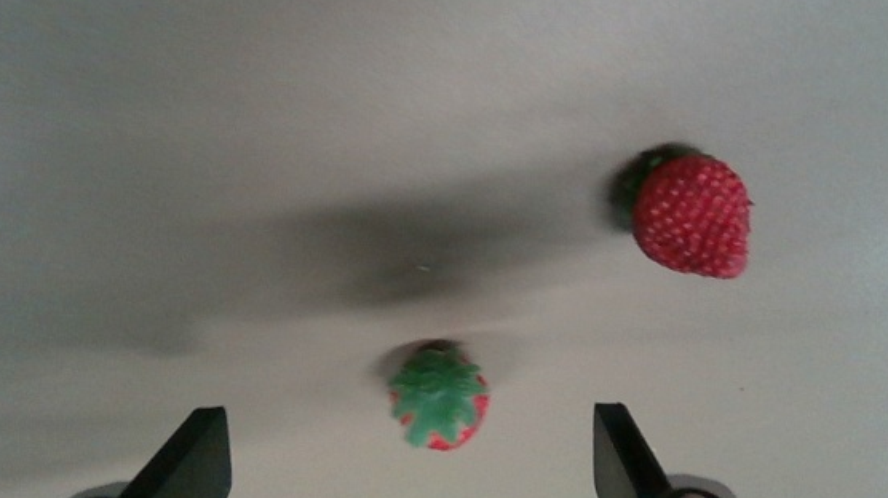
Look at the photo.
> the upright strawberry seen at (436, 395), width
3.0cm.
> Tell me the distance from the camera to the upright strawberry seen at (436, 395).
18.7cm.
